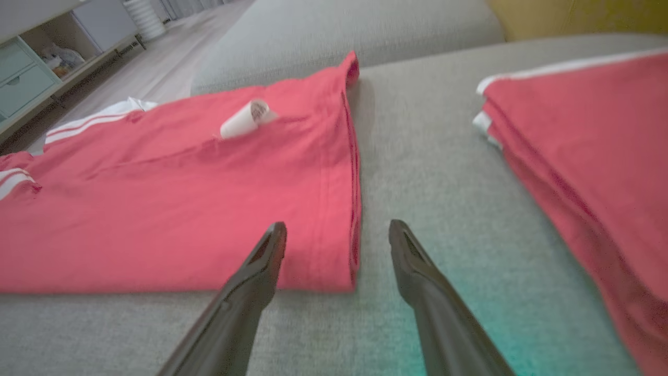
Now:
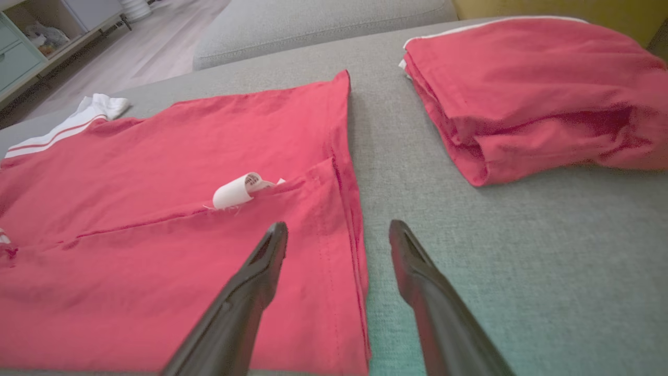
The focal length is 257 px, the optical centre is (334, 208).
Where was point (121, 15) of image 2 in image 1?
[136, 36]
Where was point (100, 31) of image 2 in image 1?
[115, 51]
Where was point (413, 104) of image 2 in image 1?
[511, 197]
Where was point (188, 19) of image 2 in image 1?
[201, 38]
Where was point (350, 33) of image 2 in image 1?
[374, 56]
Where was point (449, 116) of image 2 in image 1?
[650, 287]
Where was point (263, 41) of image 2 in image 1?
[269, 67]
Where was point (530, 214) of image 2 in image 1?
out of view
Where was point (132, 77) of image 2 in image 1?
[143, 98]
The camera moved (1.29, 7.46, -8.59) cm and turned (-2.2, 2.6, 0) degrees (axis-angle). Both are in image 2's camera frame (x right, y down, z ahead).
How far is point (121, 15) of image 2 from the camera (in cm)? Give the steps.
Match in image 1: (136, 36)
Lens distortion: too large to triangulate
Depth by eye ≈ 220.6 cm
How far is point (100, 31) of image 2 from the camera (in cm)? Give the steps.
Match in image 1: (115, 51)
Lens distortion: too large to triangulate
Depth by eye ≈ 200.0 cm
